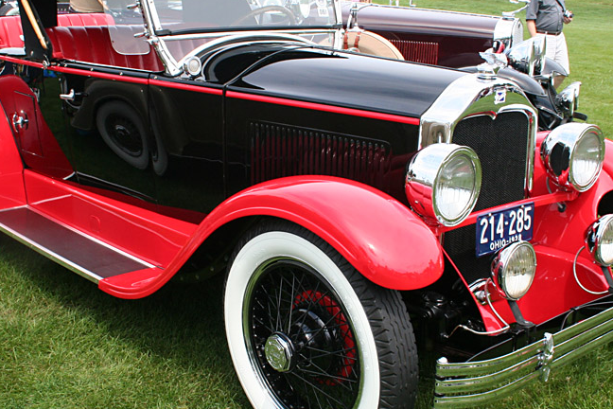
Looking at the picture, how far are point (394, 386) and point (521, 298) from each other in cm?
86

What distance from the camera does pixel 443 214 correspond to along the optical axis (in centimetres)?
232

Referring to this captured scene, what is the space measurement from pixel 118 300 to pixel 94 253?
0.43 metres

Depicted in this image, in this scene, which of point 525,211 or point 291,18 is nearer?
point 525,211

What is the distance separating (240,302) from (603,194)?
1.75 meters

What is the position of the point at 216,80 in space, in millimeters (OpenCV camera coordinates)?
(-414, -570, 2991)

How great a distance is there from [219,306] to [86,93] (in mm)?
1348

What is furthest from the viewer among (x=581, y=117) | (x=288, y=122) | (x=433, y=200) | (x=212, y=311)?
(x=581, y=117)

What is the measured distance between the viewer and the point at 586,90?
998cm

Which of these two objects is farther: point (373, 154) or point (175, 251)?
point (175, 251)

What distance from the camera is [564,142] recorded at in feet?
9.37

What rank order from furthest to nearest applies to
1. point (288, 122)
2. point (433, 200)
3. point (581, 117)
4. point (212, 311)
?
1. point (581, 117)
2. point (212, 311)
3. point (288, 122)
4. point (433, 200)

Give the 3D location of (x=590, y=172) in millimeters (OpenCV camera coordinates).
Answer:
(1264, -142, 2940)

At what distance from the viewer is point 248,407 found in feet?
8.89

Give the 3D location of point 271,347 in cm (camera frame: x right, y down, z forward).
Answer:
(-13, 53, 246)

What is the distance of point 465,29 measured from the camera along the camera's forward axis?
315 inches

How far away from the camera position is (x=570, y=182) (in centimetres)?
291

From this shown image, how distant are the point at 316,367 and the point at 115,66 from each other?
6.40 feet

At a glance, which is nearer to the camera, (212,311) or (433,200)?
(433,200)

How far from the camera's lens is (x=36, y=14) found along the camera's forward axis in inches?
147

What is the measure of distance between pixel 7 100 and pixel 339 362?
9.73 feet

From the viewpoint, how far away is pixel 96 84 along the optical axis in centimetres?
341

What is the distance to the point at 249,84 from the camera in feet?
9.49
